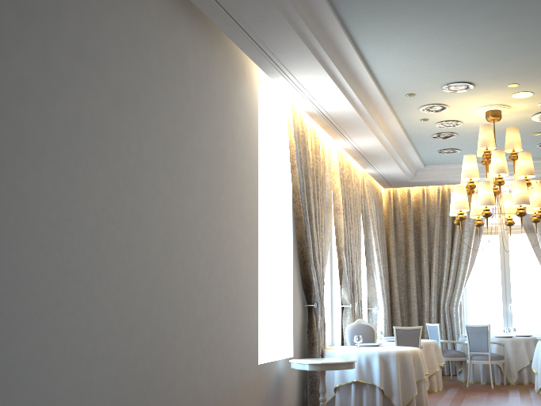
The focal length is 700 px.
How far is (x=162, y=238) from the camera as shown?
594cm

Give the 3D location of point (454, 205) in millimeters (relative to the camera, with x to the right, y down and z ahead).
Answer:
(2635, 40, 9970)

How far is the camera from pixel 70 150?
476 cm

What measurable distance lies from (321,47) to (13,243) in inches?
168

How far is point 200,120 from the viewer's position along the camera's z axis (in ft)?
22.3

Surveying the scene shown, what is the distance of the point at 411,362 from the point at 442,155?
5.35 metres

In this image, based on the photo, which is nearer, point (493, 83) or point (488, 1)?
point (488, 1)

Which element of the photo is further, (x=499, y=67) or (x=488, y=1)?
(x=499, y=67)

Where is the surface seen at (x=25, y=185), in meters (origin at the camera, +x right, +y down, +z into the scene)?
(-1.47, -0.11, 4.30)

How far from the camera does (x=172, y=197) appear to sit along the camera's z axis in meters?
6.15

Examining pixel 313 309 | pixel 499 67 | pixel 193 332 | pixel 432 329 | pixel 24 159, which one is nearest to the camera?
pixel 24 159

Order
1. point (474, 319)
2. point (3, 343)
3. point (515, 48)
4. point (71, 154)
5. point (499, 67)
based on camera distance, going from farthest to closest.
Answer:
point (474, 319), point (499, 67), point (515, 48), point (71, 154), point (3, 343)

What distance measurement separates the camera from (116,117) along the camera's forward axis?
210 inches

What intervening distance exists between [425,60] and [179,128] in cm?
350

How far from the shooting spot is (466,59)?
8298 millimetres

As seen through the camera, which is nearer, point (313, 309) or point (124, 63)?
point (124, 63)

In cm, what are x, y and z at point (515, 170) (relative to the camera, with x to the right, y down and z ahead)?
(359, -48, 1016)

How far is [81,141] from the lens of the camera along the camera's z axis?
4.88m

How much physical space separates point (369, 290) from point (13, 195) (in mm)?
10758

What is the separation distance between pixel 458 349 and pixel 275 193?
6.21 metres

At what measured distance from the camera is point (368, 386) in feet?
30.2

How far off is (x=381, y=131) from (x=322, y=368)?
13.8 ft

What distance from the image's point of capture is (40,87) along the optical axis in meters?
4.48
